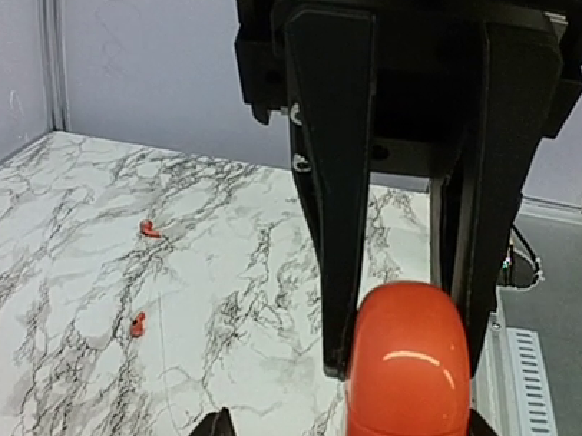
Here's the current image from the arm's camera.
nearest to cam (the spot at (x=442, y=367)|the spot at (x=518, y=32)): The spot at (x=442, y=367).
depth at the spot at (x=43, y=15): 77.3 centimetres.
camera-to-spot at (x=430, y=400) distance: 6.7 centimetres.
direct distance the spot at (x=442, y=367)–the spot at (x=518, y=32): 7.7 centimetres.
spatial distance the spot at (x=566, y=350) to the spot at (x=430, y=400): 50.3 centimetres.
